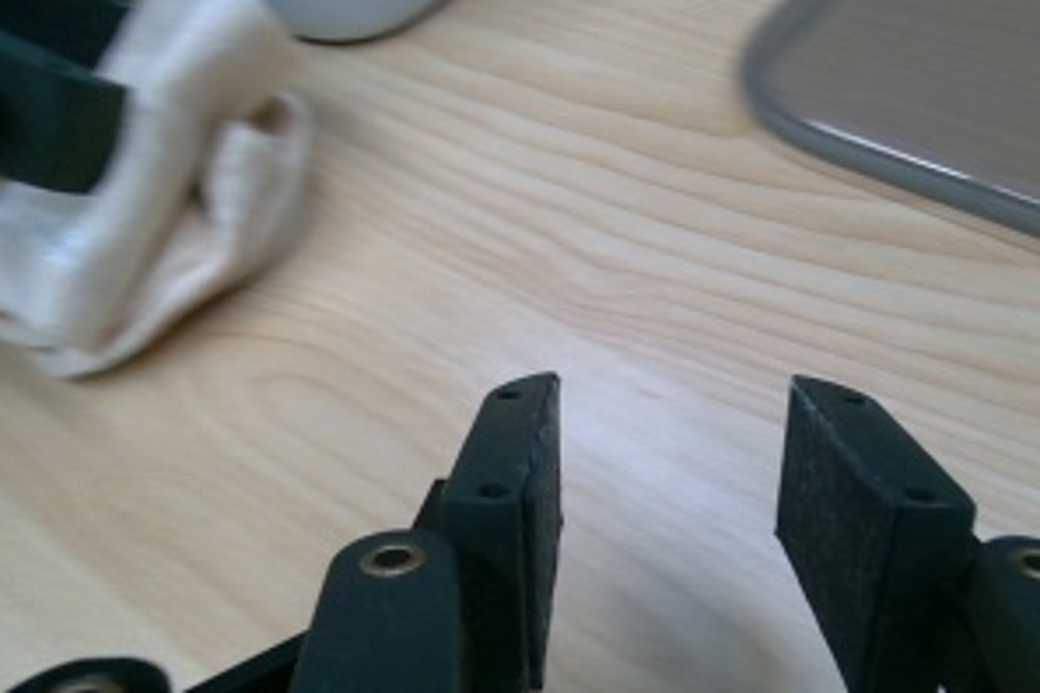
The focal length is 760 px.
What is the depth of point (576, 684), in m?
0.12
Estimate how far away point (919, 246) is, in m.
0.17
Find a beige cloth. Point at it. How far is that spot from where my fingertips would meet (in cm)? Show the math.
Where the fingertips would meet: at (671, 456), depth ≈ 11.2 cm
Beige cloth: at (85, 267), depth ≈ 15.1 cm
Ahead = object depth − fingertip depth = 15.1 − 11.2 = 3.9 cm
Right of the fingertips ≈ -11.4 cm
Down from the fingertips ≈ -3.6 cm
Distance = √(ahead² + right² + down²) = √(3.9² + (-11.4)² + (-3.6)²) = 12.6 cm
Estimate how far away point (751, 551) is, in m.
0.13
